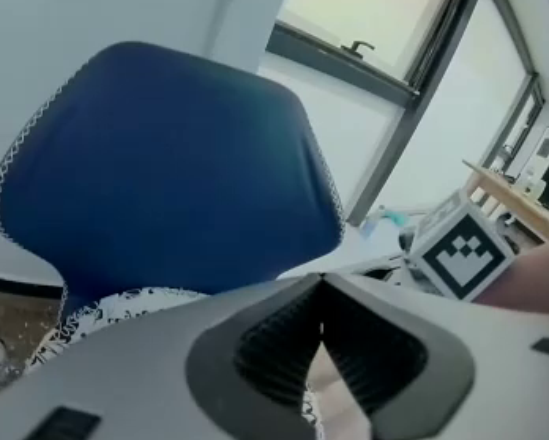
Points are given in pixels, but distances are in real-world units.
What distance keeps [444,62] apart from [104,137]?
1223mm

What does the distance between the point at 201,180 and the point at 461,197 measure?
28.2 cm

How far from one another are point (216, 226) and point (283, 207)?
94mm

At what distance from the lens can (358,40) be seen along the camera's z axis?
687mm

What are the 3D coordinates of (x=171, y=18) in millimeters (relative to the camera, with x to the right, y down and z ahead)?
(-187, -313, 293)

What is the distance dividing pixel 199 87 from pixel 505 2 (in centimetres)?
177.5

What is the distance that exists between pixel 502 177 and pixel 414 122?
65.3 centimetres

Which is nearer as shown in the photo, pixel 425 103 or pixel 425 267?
pixel 425 267

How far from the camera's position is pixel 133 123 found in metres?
0.239

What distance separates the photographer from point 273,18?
32.0cm

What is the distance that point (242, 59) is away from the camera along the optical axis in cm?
36.3

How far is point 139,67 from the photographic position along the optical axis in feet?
0.723

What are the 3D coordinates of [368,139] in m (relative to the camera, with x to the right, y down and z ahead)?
(0.447, -0.375, 1.032)

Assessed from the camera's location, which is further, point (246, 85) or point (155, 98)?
point (246, 85)

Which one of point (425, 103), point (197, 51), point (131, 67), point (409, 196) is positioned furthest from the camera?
point (409, 196)

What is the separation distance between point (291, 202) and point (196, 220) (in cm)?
13.0

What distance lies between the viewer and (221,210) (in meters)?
0.320

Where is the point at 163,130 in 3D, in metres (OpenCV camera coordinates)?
(-0.131, -0.096, 0.254)

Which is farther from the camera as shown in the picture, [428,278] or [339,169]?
[339,169]

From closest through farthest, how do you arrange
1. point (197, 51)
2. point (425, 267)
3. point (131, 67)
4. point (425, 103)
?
point (425, 267), point (131, 67), point (197, 51), point (425, 103)

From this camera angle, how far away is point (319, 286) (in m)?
0.108

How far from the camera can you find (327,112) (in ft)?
2.819

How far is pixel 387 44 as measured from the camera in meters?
0.724
